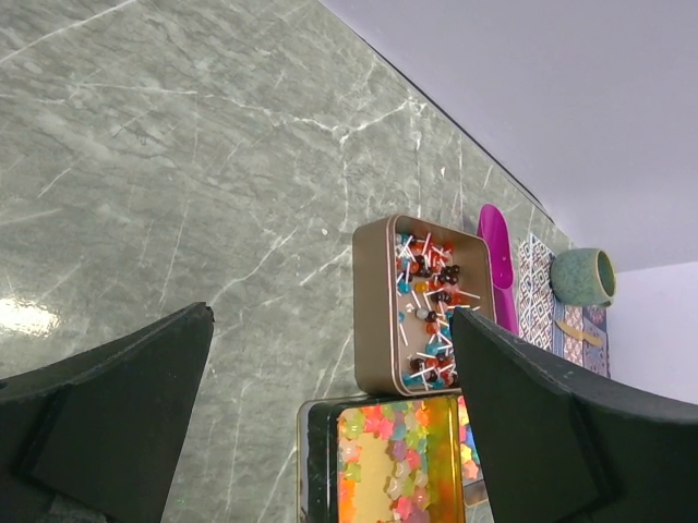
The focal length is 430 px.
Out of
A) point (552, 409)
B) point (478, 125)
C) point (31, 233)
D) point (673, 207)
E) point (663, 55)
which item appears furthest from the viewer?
point (673, 207)

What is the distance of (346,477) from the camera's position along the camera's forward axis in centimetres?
39.7

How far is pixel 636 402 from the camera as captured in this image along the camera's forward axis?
0.228 ft

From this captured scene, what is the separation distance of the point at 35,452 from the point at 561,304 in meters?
0.864

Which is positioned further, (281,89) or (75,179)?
(281,89)

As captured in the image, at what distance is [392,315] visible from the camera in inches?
16.35

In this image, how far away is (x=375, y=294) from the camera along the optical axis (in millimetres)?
432

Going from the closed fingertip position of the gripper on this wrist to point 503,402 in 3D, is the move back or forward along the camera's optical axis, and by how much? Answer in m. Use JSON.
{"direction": "back", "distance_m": 0.049}

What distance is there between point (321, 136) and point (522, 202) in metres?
0.465

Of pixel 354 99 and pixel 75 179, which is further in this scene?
pixel 354 99

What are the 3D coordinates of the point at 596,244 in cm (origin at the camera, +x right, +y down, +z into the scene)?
(54.4, -4.3, 92.7)

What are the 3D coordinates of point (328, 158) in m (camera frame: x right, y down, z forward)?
(-0.021, -0.116, 0.469)

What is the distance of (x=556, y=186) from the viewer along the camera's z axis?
0.788m

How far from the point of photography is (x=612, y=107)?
1.929ft

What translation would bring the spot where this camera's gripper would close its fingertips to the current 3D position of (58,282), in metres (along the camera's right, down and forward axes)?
(-0.188, -0.005, 0.134)

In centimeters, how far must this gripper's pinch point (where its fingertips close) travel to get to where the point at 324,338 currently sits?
27.8

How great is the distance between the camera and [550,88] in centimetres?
58.0

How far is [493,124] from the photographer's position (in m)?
0.672

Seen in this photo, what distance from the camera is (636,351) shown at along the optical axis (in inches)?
35.71

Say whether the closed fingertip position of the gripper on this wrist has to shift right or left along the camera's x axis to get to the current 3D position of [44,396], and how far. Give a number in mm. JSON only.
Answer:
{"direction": "left", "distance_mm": 44}

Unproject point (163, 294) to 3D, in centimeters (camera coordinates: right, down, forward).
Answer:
(-14.2, 2.3, 32.7)

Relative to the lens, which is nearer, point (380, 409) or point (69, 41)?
point (69, 41)

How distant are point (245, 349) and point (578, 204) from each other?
28.66 inches

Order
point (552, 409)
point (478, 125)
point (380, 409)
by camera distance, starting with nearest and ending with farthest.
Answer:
point (552, 409) → point (380, 409) → point (478, 125)

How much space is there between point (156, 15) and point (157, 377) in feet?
1.218

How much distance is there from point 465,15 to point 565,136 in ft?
0.904

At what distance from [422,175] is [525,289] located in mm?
290
